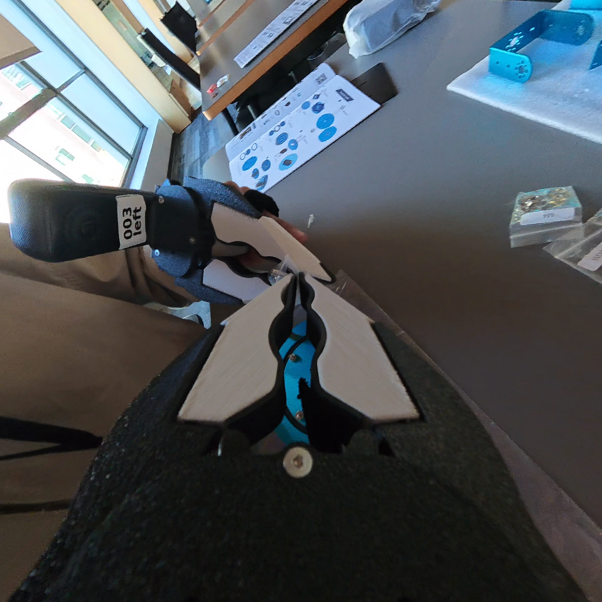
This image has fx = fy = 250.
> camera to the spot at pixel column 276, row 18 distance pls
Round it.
100 cm
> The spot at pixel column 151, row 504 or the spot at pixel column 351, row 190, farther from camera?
the spot at pixel column 351, row 190
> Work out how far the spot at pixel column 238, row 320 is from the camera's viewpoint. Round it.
10 cm
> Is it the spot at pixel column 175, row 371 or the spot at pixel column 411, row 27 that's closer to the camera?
the spot at pixel column 175, row 371
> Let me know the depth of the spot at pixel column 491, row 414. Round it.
17 cm
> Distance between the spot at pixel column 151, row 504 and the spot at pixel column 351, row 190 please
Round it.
36 cm
